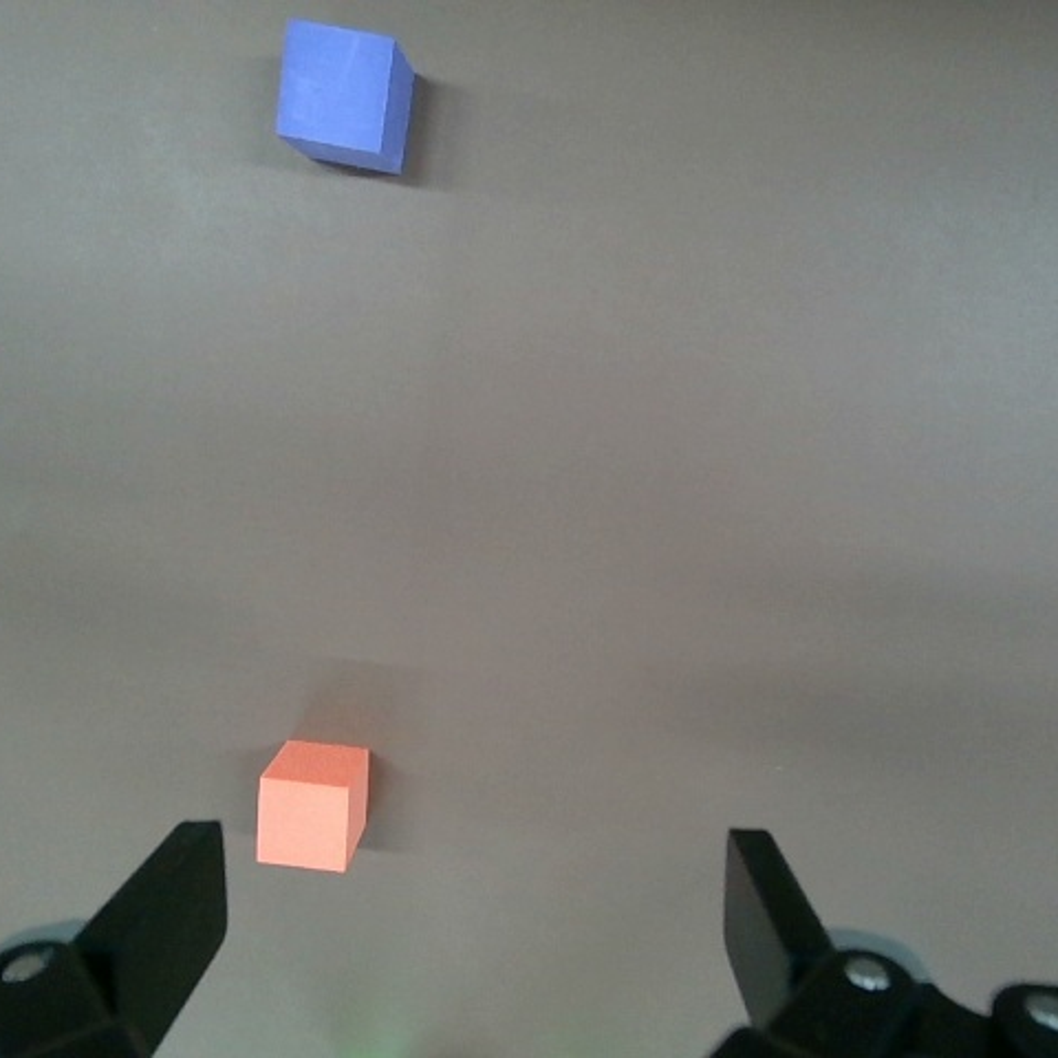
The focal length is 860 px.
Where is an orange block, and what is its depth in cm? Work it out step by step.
Position in the image: (316, 781)
Edge pixels: (306, 866), (318, 743)
Apparent size = √((318 − 306)² + (866 − 743)²) = 124 px
Real size ≈ 8.2 cm
Distance = focal length × real size ÷ apparent size = 860 × 8.2 ÷ 124 = 56.9 cm
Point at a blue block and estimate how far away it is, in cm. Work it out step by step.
Position in the image: (349, 78)
Edge pixels: (281, 85), (409, 108)
Apparent size = √((409 − 281)² + (108 − 85)²) = 130 px
Real size ≈ 7.1 cm
Distance = focal length × real size ÷ apparent size = 860 × 7.1 ÷ 130 = 47.0 cm
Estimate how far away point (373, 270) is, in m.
0.54
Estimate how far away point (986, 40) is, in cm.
50.3
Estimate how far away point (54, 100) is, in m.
0.53
